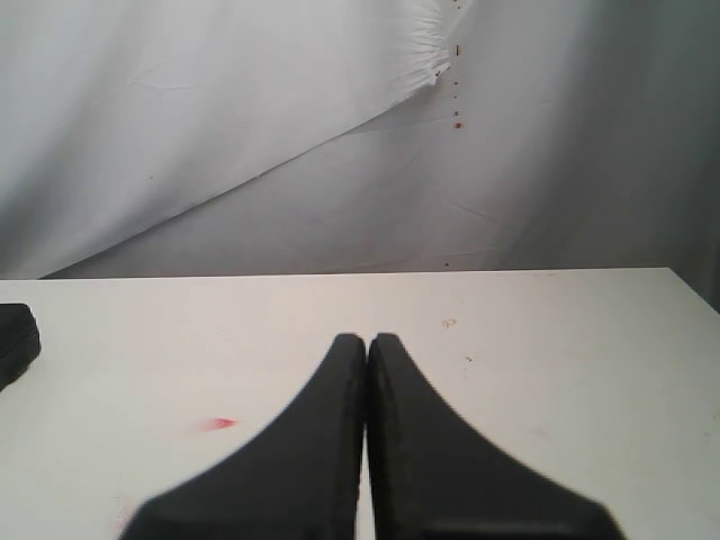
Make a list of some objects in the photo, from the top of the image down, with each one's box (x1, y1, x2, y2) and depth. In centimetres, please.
- white fabric sheet: [0, 0, 449, 278], 90.2 cm
- white fabric sheet: [60, 0, 720, 306], 90.7 cm

